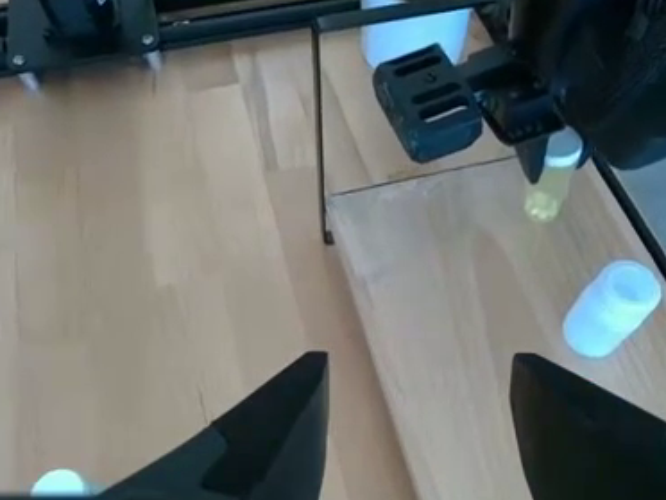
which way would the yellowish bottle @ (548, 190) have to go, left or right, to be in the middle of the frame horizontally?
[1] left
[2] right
1
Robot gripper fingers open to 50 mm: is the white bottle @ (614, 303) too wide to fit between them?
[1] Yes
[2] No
2
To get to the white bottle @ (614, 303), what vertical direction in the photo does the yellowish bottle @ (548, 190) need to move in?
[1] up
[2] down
2
